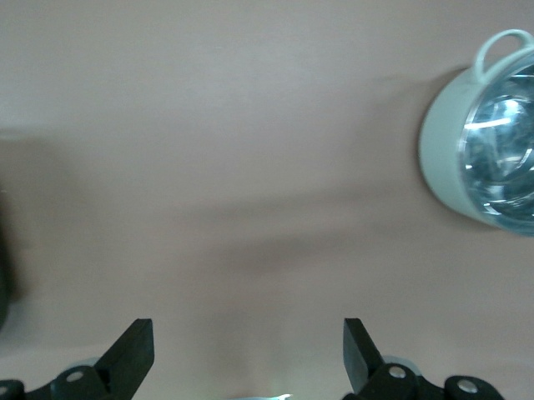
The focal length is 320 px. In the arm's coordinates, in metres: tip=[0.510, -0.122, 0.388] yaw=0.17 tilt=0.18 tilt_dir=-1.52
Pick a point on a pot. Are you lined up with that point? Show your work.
Pot: at (442, 142)
Spot straight below the gripper: (268, 179)
Error right in the picture ≈ 0.241 m
Error up in the picture ≈ 0.065 m
Picture right, in the arm's axes = (cos(yaw), sin(yaw)) = (cos(0.17), sin(0.17)) = (0.986, 0.169)
Picture up, in the arm's axes = (-sin(yaw), cos(yaw)) = (-0.169, 0.986)
Move = error right * picture right + error up * picture up = 0.241 * (0.986, 0.169) + 0.065 * (-0.169, 0.986) = (0.227, 0.105) m
New position = tip + move = (0.510, -0.122) + (0.227, 0.105) = (0.737, -0.017) m
Length of the move = sqrt(0.227^2 + 0.105^2) = 0.250 m
Lined up (within 0.02 m)? 0.250 >= 0.02, so no
